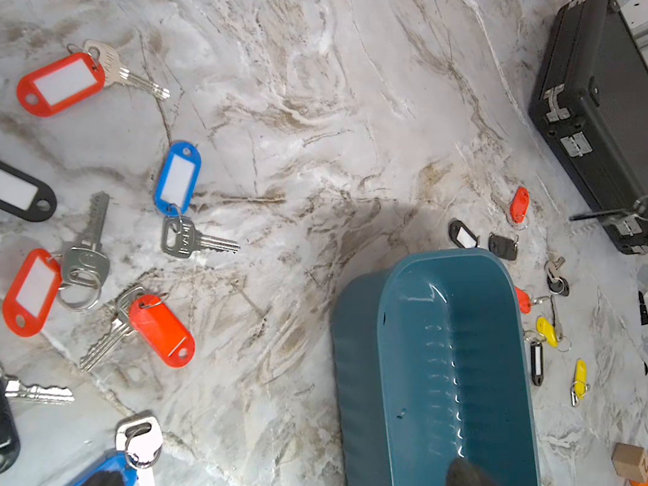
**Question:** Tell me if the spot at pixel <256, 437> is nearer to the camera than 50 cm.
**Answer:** Yes.

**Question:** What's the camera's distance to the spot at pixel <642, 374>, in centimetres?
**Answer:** Estimated at 67.6 cm.

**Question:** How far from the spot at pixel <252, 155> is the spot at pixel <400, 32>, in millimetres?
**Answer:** Roughly 217 mm.

